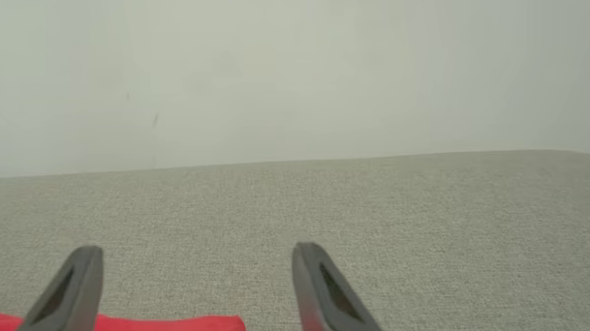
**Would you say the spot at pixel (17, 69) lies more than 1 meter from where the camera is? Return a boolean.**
false

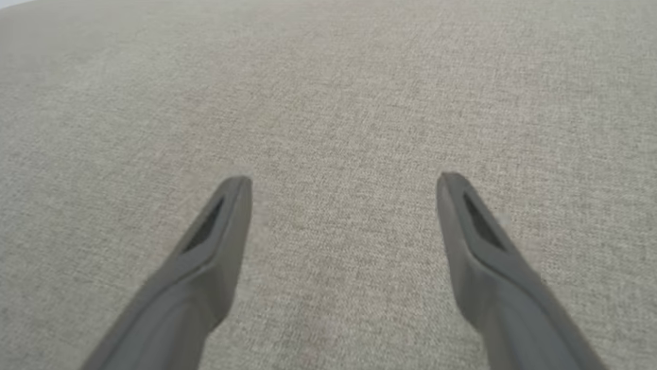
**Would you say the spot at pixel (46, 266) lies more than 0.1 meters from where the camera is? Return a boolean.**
true

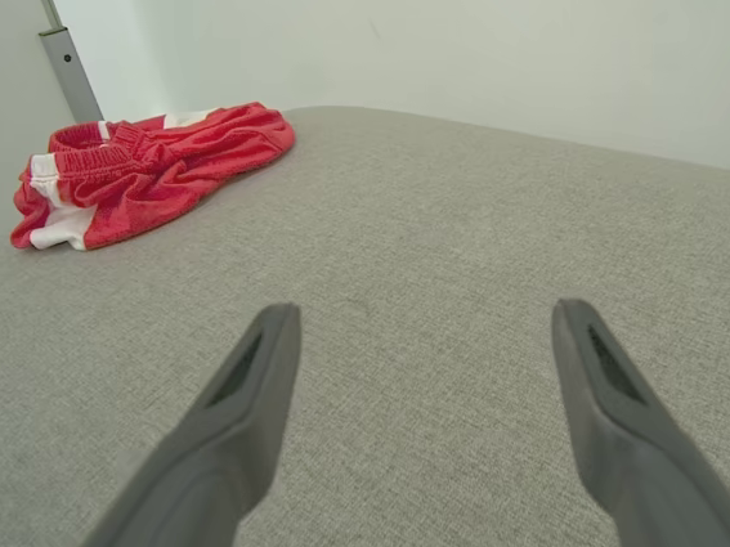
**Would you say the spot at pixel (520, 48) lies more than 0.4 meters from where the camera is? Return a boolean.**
true

